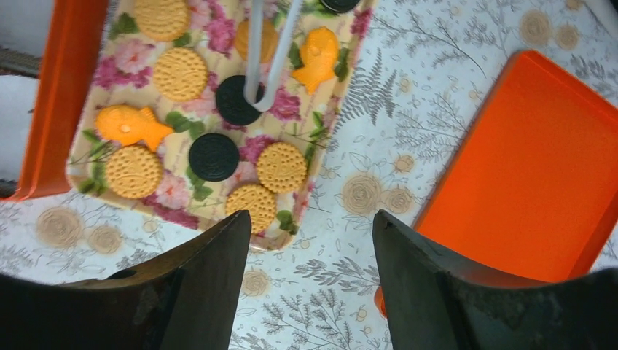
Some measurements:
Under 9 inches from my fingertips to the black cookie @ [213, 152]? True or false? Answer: true
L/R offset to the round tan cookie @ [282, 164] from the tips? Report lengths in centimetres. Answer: Something like 2.7 centimetres left.
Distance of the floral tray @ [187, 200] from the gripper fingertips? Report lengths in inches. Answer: 7.6 inches in a straight line.
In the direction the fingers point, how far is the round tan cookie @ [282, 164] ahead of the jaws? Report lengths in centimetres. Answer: 12.1 centimetres forward.
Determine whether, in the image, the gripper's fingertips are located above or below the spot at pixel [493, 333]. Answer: In the image, the gripper's fingertips are above the spot at pixel [493, 333].
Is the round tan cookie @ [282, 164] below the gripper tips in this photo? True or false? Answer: False.
